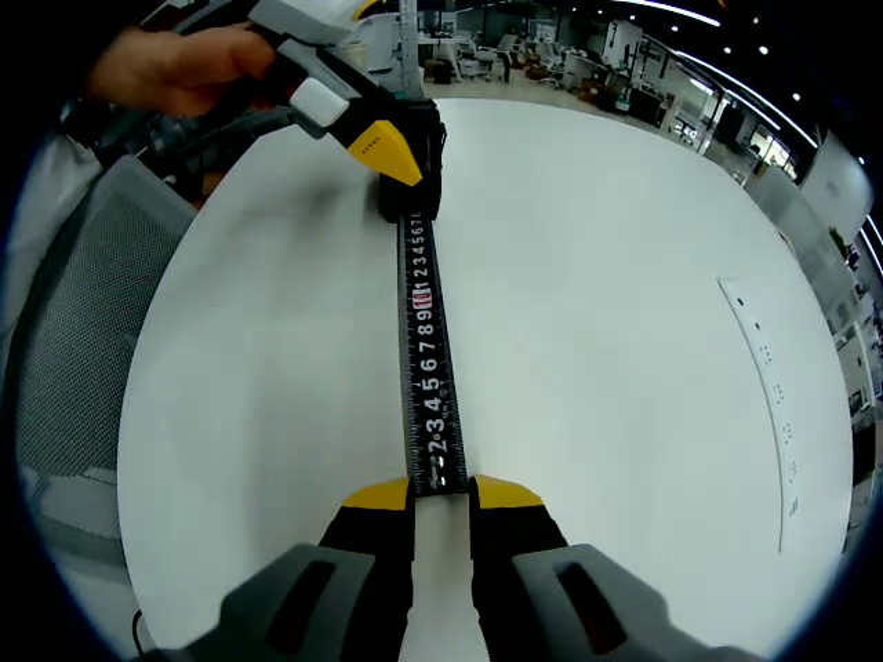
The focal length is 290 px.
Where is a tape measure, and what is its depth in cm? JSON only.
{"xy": [433, 440], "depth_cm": 11.9}
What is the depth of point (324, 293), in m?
0.176
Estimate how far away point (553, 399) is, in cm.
14.5
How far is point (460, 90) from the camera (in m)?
2.499
